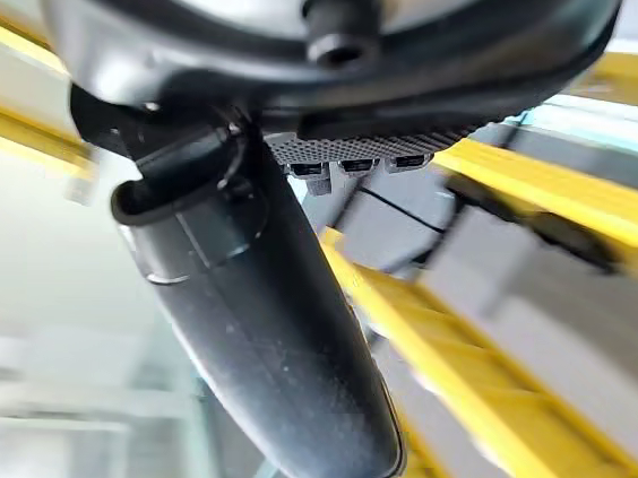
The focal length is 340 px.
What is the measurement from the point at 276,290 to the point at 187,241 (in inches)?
0.71

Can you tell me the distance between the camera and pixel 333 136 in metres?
0.071

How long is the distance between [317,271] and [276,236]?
0.041ft

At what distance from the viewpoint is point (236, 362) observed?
6.5 cm

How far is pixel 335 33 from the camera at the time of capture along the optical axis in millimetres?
45

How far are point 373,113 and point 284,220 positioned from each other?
26 mm

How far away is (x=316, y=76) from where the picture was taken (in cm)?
5.3

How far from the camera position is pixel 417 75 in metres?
0.055

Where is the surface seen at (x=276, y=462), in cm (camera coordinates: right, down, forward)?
(-1.0, 5.1, 7.6)

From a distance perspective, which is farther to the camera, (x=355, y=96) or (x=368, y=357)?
(x=368, y=357)

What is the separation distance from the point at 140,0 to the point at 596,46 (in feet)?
0.216

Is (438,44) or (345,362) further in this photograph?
(345,362)

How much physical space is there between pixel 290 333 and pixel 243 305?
11 mm

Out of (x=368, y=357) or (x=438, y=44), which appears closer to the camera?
(x=438, y=44)

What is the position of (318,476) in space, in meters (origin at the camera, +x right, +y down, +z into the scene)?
(0.000, 0.054, 0.076)

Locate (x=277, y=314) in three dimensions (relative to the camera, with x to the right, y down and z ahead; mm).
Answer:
(-8, 14, 63)

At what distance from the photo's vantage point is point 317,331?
0.222 feet

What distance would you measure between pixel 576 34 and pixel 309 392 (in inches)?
2.93

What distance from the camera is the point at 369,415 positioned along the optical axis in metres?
0.076

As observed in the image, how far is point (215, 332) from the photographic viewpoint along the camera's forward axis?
63mm

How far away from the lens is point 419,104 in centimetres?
6.1
